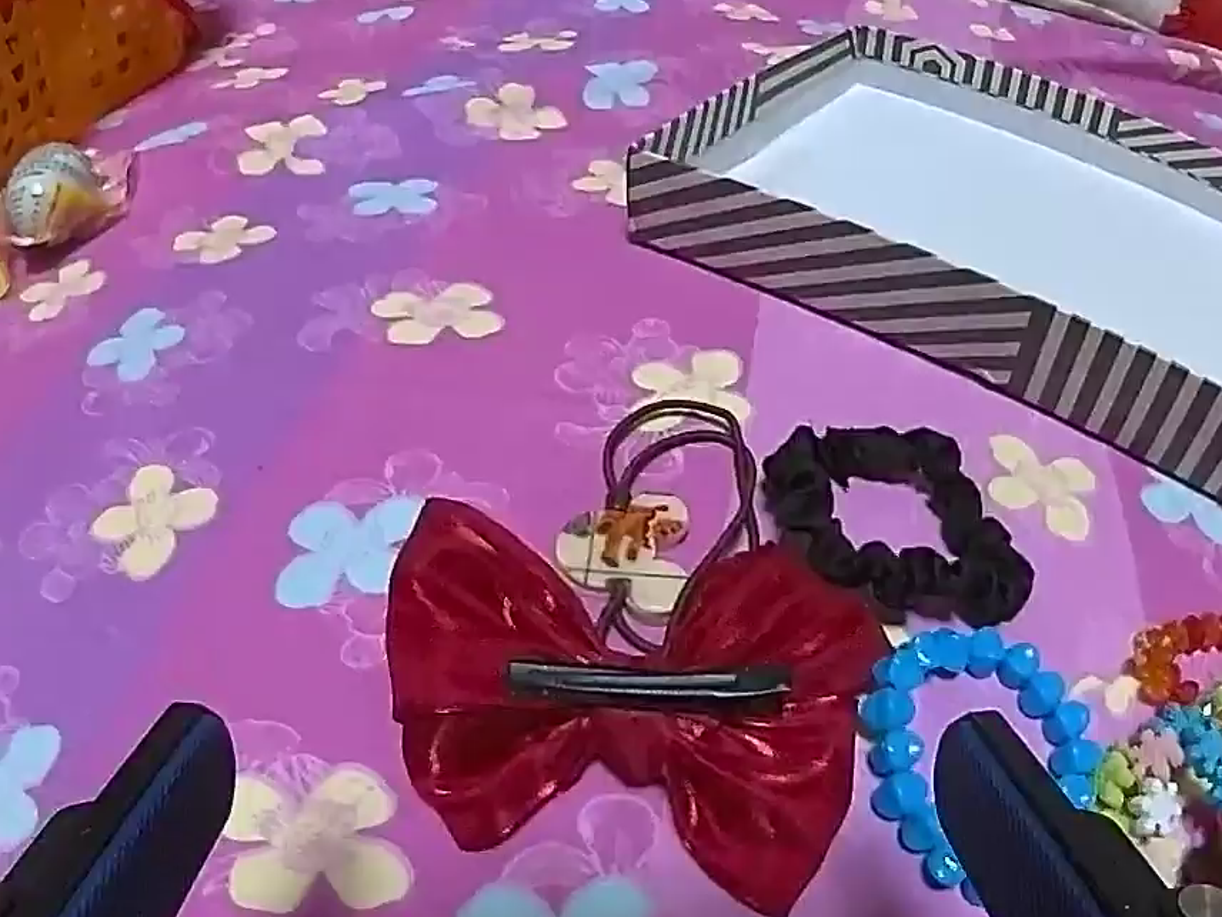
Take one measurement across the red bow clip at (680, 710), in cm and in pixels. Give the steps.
Real size ≈ 9.5 cm
Edge pixels: (388, 647), (852, 748)
Apparent size = √((852 − 388)² + (748 − 647)²) = 475 px
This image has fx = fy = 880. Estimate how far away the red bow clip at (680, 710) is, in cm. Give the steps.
Depth = focal length × real size ÷ apparent size = 880 × 9.5 ÷ 475 = 17.6 cm
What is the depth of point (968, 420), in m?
0.25
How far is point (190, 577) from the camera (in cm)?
21.2
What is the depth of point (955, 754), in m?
0.11
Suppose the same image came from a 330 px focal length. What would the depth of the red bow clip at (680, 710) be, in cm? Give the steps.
Depth = focal length × real size ÷ apparent size = 330 × 9.5 ÷ 475 = 6.6 cm
